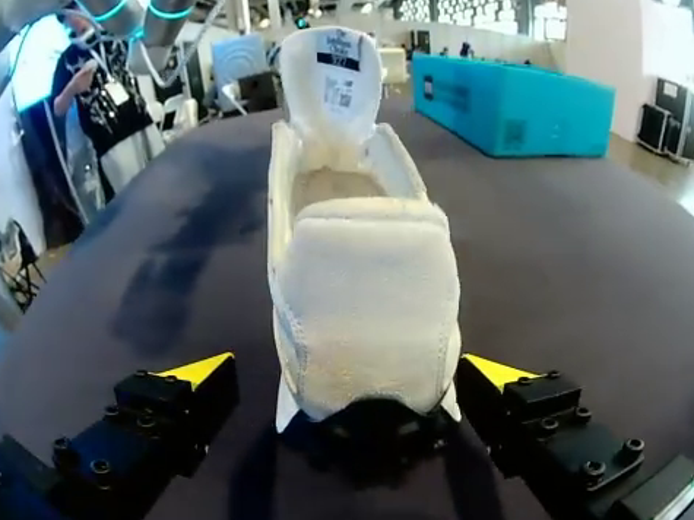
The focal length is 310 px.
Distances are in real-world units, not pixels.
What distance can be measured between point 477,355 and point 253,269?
182 mm

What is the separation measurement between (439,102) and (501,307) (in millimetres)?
488

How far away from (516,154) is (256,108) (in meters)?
2.50

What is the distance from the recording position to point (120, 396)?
6.3 centimetres

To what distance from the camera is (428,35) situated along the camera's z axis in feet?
17.57

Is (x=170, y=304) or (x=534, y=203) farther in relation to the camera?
(x=534, y=203)

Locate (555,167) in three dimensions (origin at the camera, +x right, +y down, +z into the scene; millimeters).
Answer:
(319, -138, 375)

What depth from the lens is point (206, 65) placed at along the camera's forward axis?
384.8cm

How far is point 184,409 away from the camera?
0.07m

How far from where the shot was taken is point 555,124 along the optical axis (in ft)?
1.22

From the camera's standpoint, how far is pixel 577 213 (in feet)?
0.90

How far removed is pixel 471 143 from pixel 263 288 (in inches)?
16.10

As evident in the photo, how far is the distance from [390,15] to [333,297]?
785.5cm

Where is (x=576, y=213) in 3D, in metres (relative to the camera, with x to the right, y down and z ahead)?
(0.258, -0.049, 0.274)

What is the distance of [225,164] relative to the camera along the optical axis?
1.536 feet

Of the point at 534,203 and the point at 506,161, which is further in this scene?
the point at 506,161

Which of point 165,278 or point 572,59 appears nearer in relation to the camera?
point 165,278

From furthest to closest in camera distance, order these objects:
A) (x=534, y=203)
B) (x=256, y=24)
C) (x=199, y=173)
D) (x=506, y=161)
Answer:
1. (x=256, y=24)
2. (x=199, y=173)
3. (x=506, y=161)
4. (x=534, y=203)

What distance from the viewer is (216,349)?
0.606 feet

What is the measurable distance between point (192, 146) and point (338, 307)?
2.243 ft

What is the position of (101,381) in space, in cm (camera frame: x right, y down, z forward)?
(-17.9, 9.1, 15.8)

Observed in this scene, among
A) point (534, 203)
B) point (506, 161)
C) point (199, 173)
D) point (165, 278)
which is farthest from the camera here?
point (199, 173)

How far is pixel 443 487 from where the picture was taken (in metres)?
0.11
